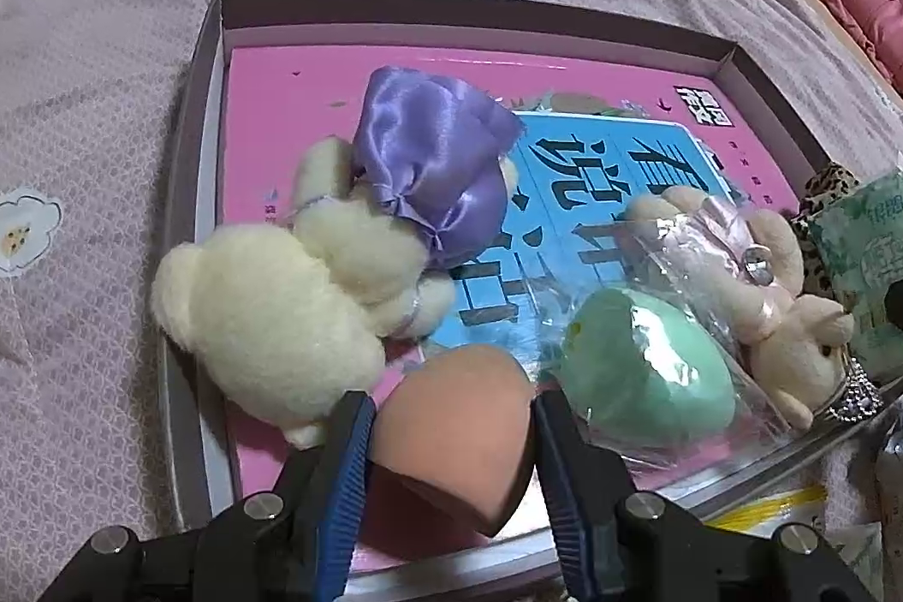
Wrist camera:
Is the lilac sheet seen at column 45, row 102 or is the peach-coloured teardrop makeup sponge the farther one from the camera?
The more distant is the lilac sheet.

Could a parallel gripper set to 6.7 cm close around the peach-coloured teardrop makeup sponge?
Yes.

